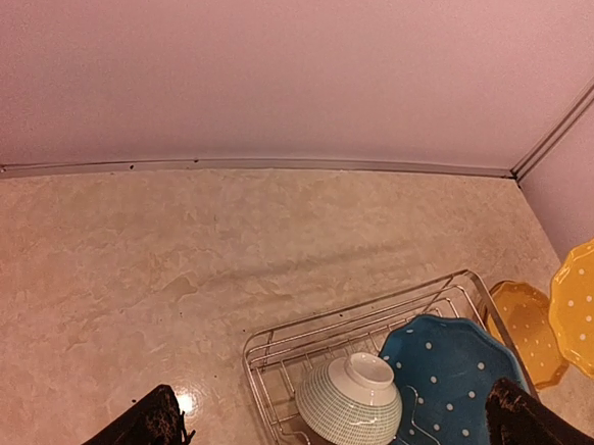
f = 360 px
From the fingertips, the nearer of the rack at <280, 353> and the bowl at <348, 399> is the bowl.
The along-axis distance from the fingertips to the blue plate at <445, 358> works out to 169 millimetres.
For alignment with the blue plate at <445, 358>, the direction of travel is right.
